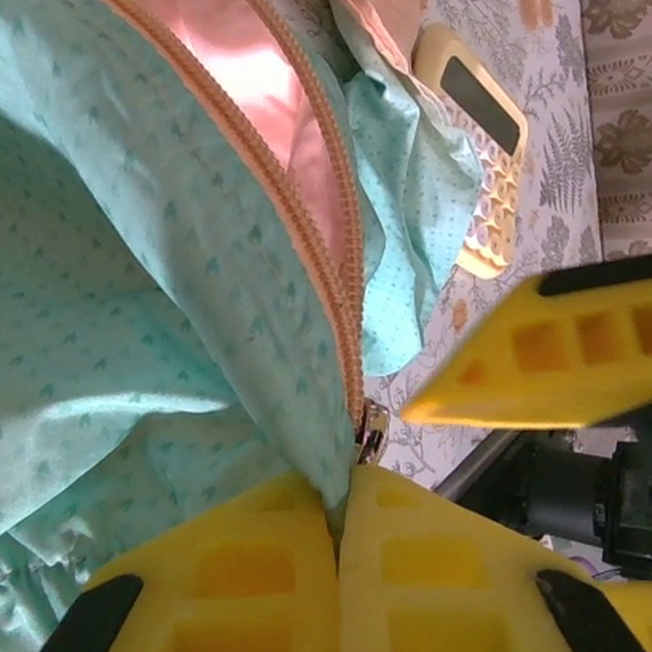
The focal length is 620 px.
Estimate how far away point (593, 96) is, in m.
0.66
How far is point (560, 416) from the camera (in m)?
0.13
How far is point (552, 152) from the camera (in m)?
0.54
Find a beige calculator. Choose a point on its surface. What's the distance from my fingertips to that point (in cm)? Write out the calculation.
Where the fingertips would meet: at (340, 502), depth ≈ 9.4 cm
Beige calculator: at (445, 66), depth ≈ 35.5 cm
Ahead = object depth - fingertip depth = 35.5 - 9.4 = 26.1 cm
Right of the fingertips ≈ 6.5 cm
Down from the fingertips ≈ -15.4 cm
Distance = √(ahead² + right² + down²) = √(26.1² + 6.5² + (-15.4)²) = 31.0 cm
